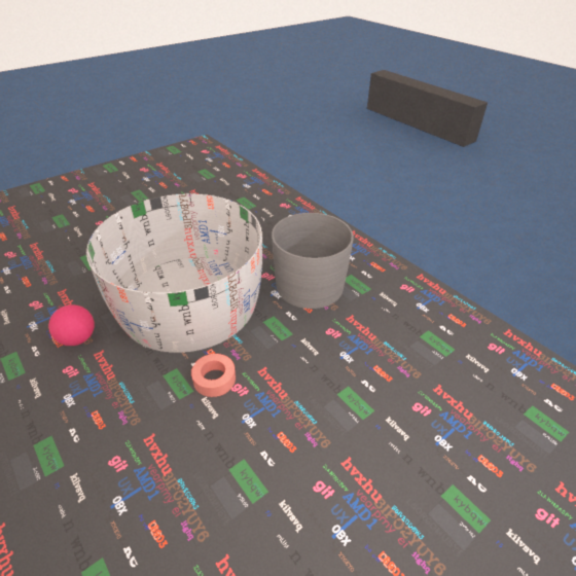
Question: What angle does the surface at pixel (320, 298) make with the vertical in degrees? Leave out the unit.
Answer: 5

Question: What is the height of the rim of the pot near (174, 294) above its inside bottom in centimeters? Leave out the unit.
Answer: 11.7

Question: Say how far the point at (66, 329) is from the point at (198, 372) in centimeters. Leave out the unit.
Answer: 18.9

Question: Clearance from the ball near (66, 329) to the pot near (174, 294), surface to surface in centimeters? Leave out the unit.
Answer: 2.6

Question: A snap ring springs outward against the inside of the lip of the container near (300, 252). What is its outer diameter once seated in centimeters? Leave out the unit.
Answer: 11.6

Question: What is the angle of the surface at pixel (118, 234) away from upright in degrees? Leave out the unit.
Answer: 2

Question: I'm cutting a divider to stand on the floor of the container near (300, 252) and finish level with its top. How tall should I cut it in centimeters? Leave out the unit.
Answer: 9.8

